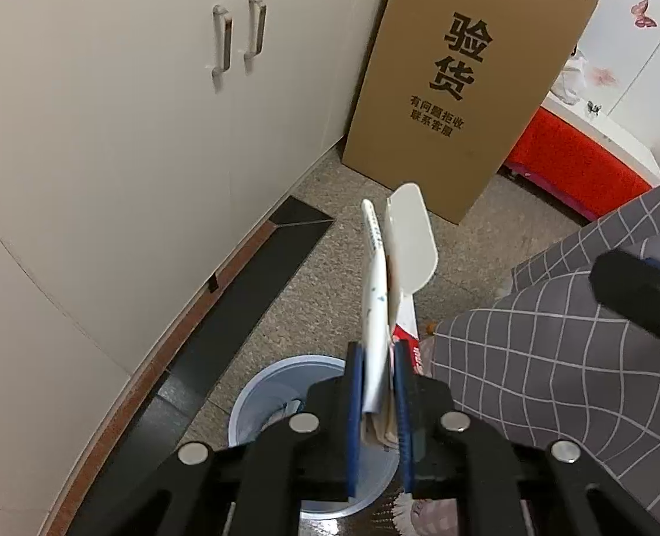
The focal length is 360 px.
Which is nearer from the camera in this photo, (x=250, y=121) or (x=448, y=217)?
(x=250, y=121)

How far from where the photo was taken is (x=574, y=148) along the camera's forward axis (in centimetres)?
99.4

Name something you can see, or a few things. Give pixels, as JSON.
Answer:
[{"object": "light blue bin", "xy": [256, 400]}]

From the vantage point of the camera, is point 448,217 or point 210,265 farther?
point 448,217

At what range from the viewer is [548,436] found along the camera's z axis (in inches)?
9.82

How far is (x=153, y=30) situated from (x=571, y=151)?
127.4cm

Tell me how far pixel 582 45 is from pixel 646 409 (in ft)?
4.831

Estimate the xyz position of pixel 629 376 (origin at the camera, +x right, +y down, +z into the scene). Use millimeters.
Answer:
(196, 75, 168)

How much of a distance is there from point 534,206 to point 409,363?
1360mm

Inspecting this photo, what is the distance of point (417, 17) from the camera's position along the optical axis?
67.2 centimetres

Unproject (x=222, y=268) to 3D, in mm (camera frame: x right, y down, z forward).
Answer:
(-254, 1, 821)

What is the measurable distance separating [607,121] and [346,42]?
111.6 cm

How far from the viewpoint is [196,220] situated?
602mm

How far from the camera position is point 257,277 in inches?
34.44

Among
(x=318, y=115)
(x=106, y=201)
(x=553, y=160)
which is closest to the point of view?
(x=106, y=201)

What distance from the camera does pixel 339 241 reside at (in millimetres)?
970

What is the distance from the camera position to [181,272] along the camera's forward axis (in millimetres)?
639

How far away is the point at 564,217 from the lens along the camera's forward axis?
3.971 feet
